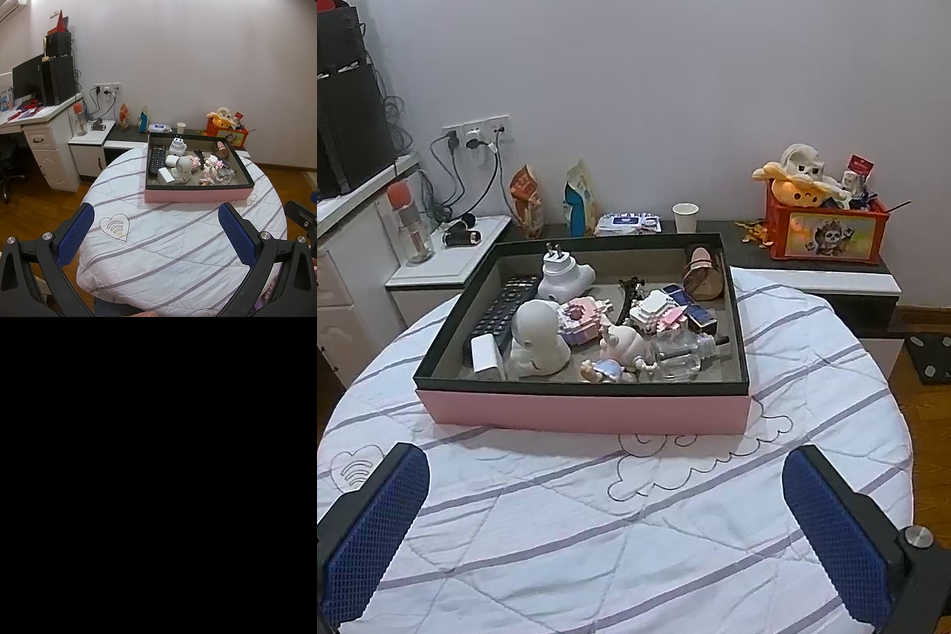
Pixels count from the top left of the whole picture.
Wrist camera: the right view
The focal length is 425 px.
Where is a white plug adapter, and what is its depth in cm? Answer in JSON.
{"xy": [564, 274], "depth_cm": 46.2}
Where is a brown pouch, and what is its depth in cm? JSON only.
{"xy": [706, 274], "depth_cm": 43.9}
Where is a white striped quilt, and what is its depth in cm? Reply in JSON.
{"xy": [612, 545], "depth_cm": 26.7}
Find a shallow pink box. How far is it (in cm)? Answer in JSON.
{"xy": [584, 413], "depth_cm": 33.1}
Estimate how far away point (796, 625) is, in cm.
19.8
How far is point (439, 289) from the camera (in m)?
1.150
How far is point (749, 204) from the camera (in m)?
1.230
